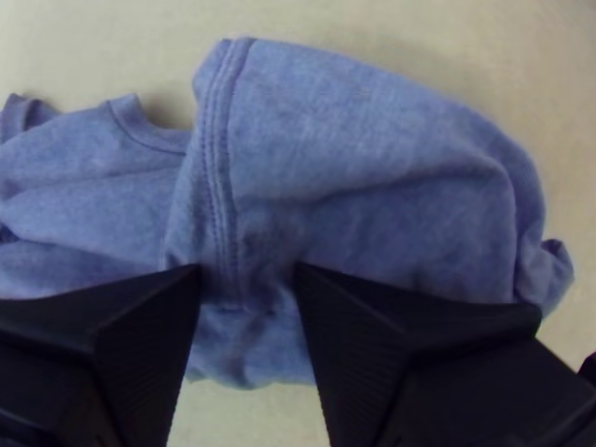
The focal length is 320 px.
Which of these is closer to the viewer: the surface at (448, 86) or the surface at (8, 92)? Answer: The surface at (448, 86)
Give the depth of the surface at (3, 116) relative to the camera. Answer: 13.4 centimeters
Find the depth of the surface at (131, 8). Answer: 15.9 centimeters
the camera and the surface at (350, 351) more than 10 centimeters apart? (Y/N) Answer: N
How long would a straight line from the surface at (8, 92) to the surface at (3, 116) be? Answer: 8.3 centimeters
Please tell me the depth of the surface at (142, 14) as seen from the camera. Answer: 15.8 centimeters
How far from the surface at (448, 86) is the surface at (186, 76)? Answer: 14.1 centimeters
